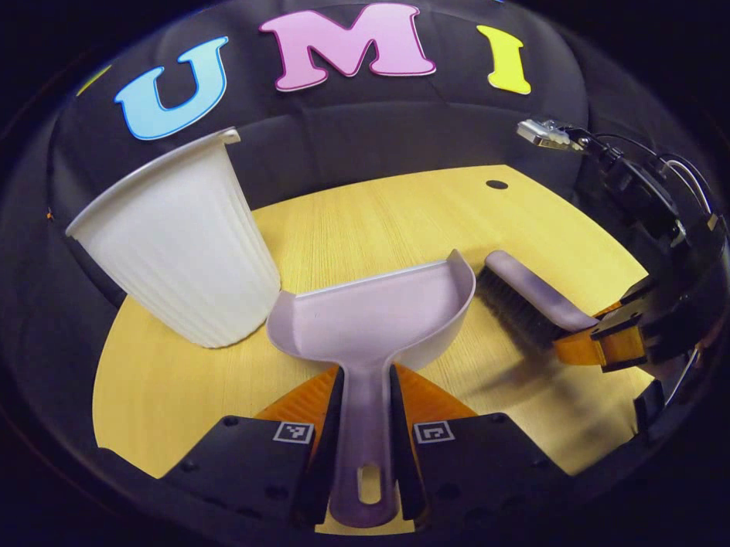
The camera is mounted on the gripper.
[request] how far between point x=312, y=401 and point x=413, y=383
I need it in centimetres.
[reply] The distance is about 4.9 centimetres.
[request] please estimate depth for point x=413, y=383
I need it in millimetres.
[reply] Estimated at 108 millimetres.
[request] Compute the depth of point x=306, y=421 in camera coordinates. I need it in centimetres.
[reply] It's roughly 7.8 centimetres from the lens.
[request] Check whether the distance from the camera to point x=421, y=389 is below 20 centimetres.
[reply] Yep
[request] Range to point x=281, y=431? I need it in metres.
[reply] 0.064 metres.
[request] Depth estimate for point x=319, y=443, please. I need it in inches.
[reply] Approximately 2.6 inches.
